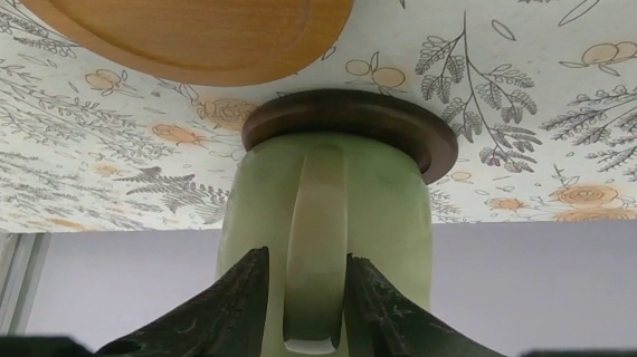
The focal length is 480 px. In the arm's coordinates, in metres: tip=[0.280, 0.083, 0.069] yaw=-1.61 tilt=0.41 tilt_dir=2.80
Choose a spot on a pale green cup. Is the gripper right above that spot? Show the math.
Pale green cup: pixel (399, 230)
Going straight down, the gripper lands at: (324, 156)
Gap right in the image ≈ 0.029 m
Gap up in the image ≈ -0.013 m
Image right, in the arm's axes = (cos(yaw), sin(yaw)) = (cos(-1.61), sin(-1.61)) = (-0.039, -0.999)
Image up, in the arm's axes = (-sin(yaw), cos(yaw)) = (0.999, -0.039)
Move = gap right * image right + gap up * image up = 0.029 * (-0.039, -0.999) + (-0.013) * (0.999, -0.039) = (-0.014, -0.028) m
Goal = tip + move = (0.280, 0.083) + (-0.014, -0.028) = (0.266, 0.055) m
Distance to move = sqrt((-0.014)^2 + (-0.028)^2) = 0.031 m
Lined up (within 0.02 m)? 0.031 >= 0.02, so no
